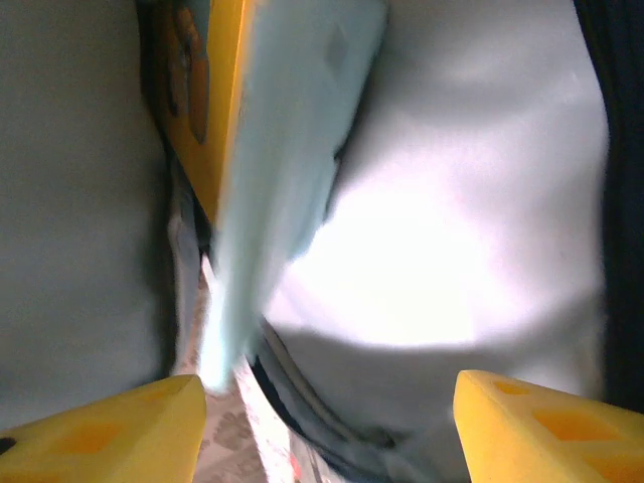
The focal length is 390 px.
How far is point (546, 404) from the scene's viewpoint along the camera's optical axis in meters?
0.07

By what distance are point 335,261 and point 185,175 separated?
0.450 feet

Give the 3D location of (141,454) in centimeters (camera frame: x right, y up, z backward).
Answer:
(-3.0, -3.5, -6.4)

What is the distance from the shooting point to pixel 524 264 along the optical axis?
0.372 feet

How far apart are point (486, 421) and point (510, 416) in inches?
0.41

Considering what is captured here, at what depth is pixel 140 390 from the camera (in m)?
0.08

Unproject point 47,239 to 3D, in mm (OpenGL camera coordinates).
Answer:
(-123, 1, -172)

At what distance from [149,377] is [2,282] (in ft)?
0.26

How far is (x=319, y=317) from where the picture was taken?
228 mm

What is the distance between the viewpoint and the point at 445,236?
0.14 m

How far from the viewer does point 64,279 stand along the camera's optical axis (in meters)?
0.17

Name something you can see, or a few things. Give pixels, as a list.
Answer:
- pale blue book (292, 151)

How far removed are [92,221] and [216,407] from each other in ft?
1.95

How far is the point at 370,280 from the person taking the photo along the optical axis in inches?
7.10

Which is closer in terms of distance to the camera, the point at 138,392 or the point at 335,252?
the point at 138,392

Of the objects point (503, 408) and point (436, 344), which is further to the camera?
point (436, 344)

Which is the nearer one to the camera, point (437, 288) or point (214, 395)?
point (437, 288)

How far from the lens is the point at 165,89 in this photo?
0.26 metres
